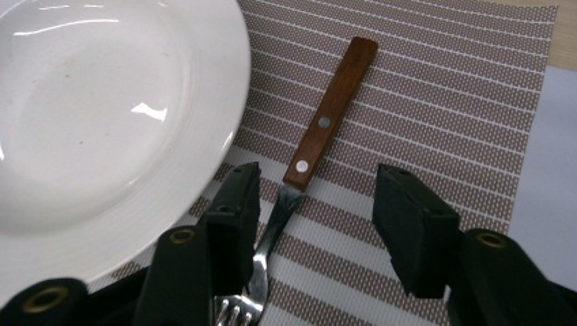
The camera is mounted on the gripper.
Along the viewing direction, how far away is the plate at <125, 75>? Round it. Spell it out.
nineteen centimetres
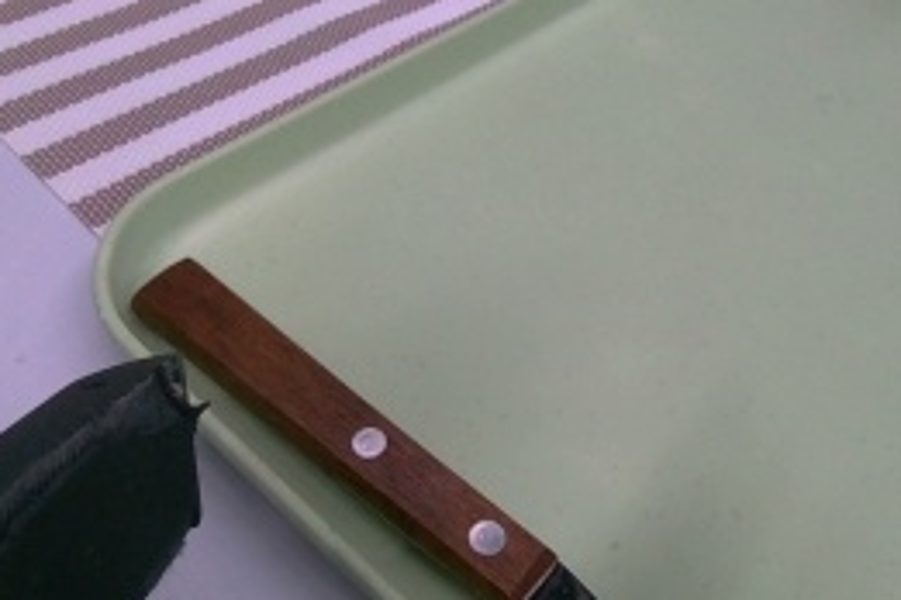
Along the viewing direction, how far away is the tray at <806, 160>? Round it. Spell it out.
twenty-two centimetres
